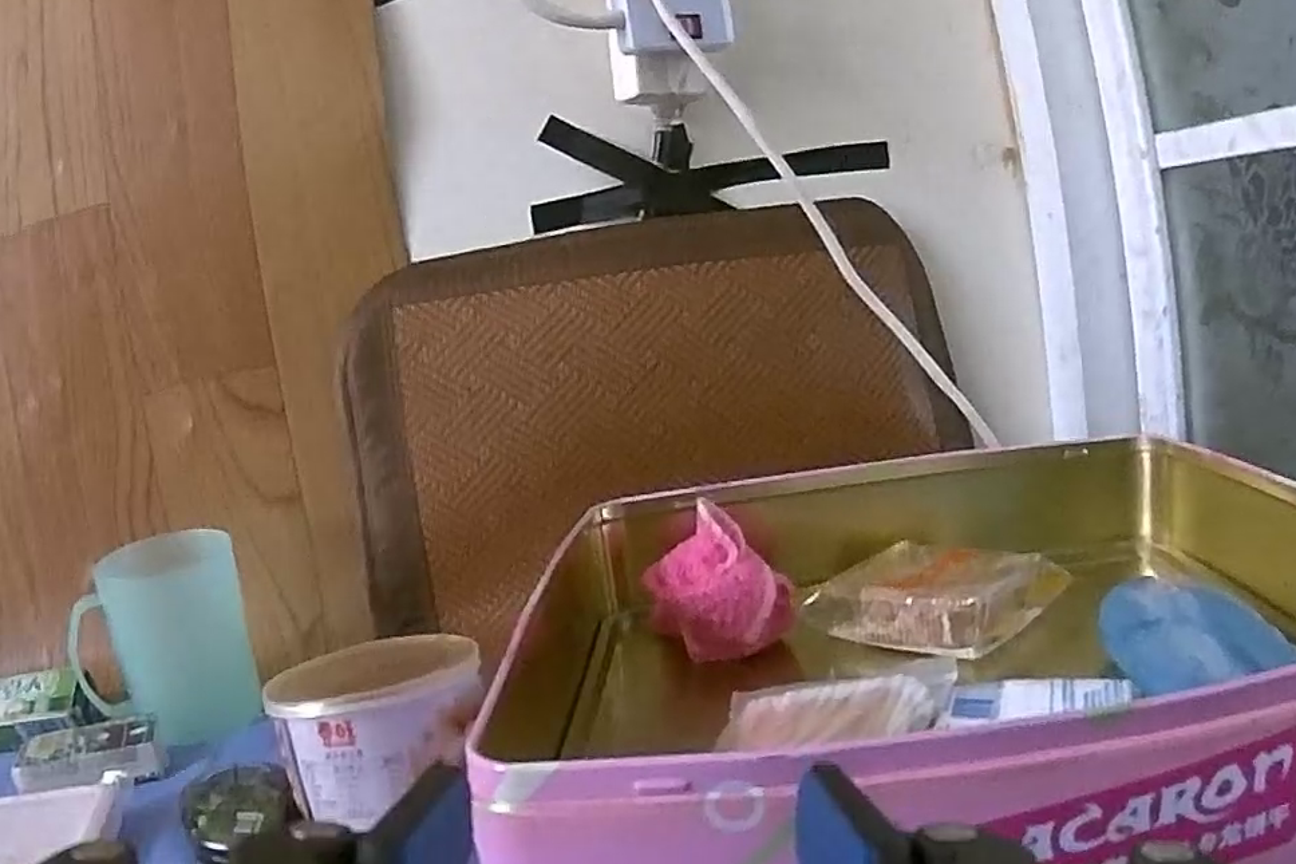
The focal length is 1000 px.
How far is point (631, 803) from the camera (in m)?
0.212
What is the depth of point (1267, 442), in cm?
50.8
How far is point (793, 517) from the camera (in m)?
0.499
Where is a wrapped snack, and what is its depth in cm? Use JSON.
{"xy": [947, 604], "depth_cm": 40.2}
